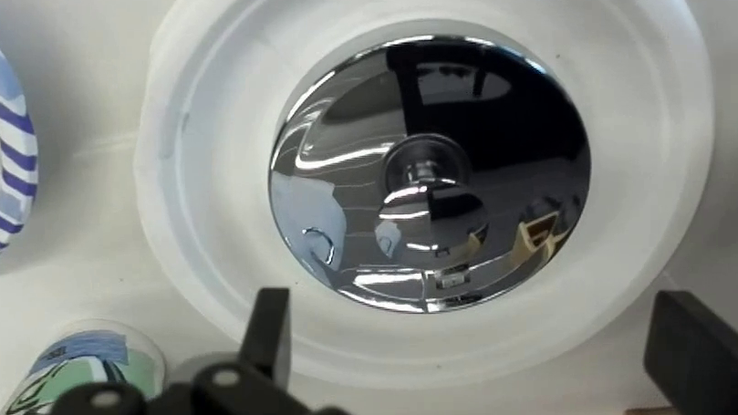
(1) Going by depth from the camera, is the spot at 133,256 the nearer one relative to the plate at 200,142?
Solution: No
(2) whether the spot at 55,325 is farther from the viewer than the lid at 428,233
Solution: Yes
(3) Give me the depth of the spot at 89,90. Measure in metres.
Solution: About 0.263 metres
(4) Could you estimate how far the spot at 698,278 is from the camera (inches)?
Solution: About 12.5 inches
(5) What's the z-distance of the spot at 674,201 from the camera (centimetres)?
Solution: About 27.3 centimetres
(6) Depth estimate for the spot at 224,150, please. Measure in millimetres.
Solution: About 275 millimetres
